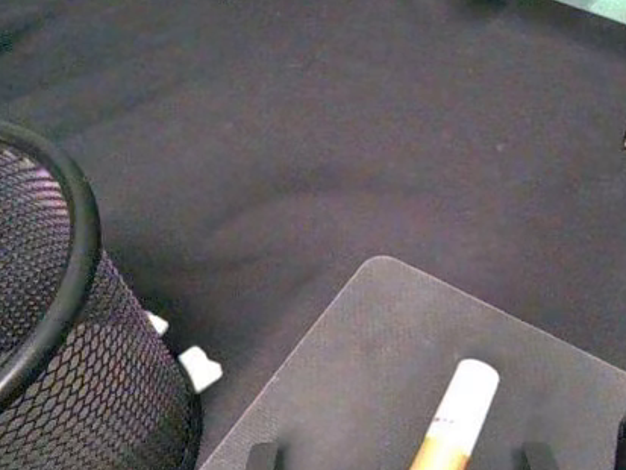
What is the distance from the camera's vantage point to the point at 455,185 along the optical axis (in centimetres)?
25.4

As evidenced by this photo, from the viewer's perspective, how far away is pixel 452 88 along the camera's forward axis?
0.296m

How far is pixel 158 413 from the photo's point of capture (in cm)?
15.8

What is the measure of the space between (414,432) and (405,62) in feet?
0.654

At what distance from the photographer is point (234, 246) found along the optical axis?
24.2 cm

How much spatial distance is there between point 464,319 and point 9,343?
0.509 ft

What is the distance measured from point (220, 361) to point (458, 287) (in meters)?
0.091

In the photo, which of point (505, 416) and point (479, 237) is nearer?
point (505, 416)

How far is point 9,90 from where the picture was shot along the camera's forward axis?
0.318 metres

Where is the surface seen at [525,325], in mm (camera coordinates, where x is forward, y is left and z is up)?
(206, -76, -32)

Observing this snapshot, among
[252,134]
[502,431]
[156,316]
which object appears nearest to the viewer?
[502,431]

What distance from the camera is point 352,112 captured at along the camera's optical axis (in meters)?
0.289

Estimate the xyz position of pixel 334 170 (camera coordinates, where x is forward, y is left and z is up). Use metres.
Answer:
(0.265, -0.010, 0.028)

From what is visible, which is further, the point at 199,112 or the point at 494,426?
the point at 199,112

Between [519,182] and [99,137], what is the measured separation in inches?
7.56

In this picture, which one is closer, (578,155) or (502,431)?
(502,431)

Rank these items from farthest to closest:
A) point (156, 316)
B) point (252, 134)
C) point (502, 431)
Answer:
point (252, 134), point (156, 316), point (502, 431)

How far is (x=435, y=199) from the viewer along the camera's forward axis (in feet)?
0.820

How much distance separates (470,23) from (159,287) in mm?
223

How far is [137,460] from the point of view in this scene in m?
0.152

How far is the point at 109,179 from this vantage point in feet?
0.890

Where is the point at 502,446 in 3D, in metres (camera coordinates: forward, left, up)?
(0.179, -0.059, -0.066)

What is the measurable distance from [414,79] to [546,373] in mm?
168
